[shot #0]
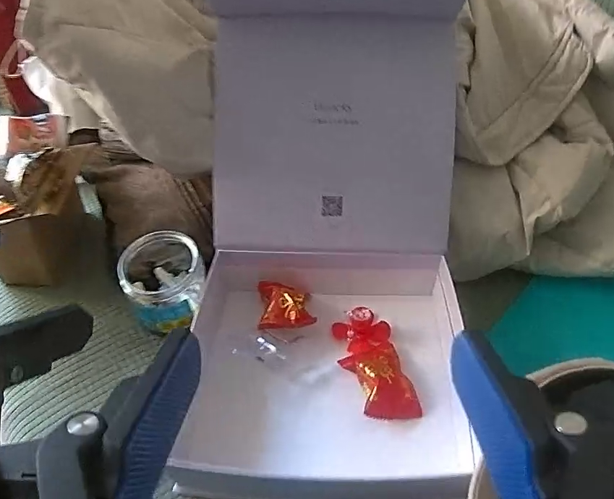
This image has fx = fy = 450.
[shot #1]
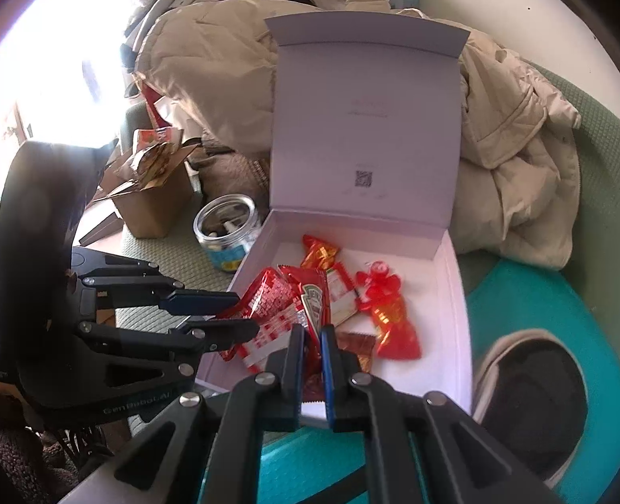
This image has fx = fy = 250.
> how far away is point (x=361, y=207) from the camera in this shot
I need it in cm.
Point (x=361, y=207) sits about 27.8cm away.
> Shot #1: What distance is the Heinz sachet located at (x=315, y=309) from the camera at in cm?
Around 11.9cm.
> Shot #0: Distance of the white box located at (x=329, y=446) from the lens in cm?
Roughly 32.7cm from the viewpoint.
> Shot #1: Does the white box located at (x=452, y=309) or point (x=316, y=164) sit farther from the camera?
Point (x=316, y=164) lies farther out.
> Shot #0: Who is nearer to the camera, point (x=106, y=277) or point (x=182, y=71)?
Pretty sure it's point (x=182, y=71).
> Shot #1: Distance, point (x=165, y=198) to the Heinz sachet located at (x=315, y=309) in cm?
35.9cm or so.
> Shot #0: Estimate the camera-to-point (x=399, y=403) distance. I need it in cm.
It's about 33.7cm away.
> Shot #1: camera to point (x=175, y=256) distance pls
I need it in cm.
Close to 33.5cm.
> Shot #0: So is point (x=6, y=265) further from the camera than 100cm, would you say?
no
